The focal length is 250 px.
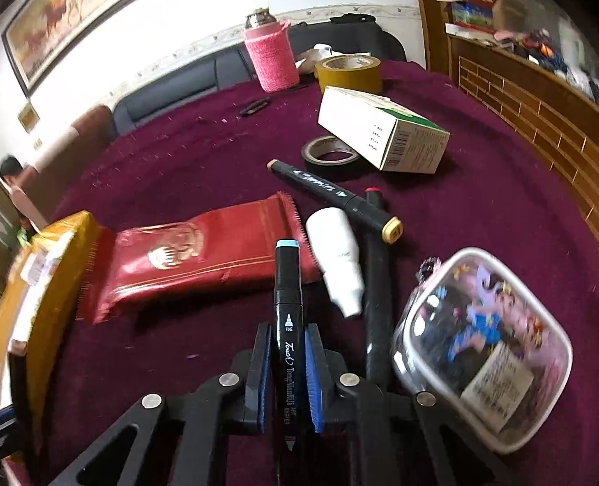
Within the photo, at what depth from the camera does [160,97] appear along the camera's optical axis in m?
1.186

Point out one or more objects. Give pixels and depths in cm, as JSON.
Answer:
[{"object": "white bottle", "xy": [337, 257], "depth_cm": 14.1}, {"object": "blue-capped marker", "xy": [287, 310], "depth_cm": 11.5}]

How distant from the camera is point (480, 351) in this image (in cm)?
8.3

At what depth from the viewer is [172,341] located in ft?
0.486

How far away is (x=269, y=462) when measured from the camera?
0.300 feet

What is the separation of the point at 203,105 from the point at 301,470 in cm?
63.3

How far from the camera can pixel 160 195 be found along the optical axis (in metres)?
0.277

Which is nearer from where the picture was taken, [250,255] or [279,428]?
[279,428]

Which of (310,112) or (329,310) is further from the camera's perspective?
(310,112)

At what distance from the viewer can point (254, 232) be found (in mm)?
167

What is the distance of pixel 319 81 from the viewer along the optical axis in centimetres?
35.7

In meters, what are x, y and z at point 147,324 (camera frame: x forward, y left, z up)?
(0.160, 0.116, -0.061)

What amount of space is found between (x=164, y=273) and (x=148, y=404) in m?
0.104

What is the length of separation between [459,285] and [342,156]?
178 millimetres

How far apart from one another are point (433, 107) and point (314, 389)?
0.372 m

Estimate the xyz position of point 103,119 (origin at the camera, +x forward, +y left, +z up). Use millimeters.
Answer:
(1253, 1387, 951)

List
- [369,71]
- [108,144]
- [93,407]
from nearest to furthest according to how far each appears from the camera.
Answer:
[93,407] → [369,71] → [108,144]

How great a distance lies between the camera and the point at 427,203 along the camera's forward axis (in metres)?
0.181
